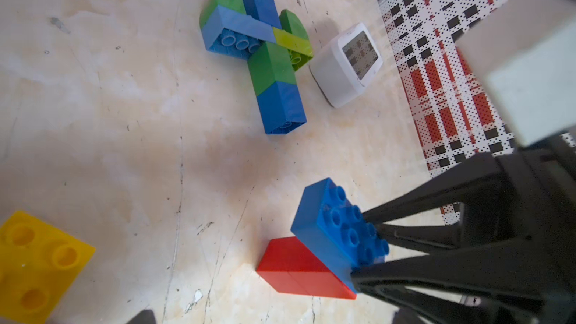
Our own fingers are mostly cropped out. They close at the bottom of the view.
(1) is the yellow square brick at [13, 280] on the gripper's right side
Reply YES or NO.
Solution: NO
(2) how about the yellow square brick at [13, 280], up or down from the tool axis in the gripper cam? Reply in plain English.
Solution: In the camera picture, the jaws need to travel toward the yellow square brick at [13, 280] by going up.
(3) Depth of the yellow square brick at [13, 280] from the viewer? Reply in plain English.
Solution: In camera coordinates, the yellow square brick at [13, 280] has a depth of 3.6 in.
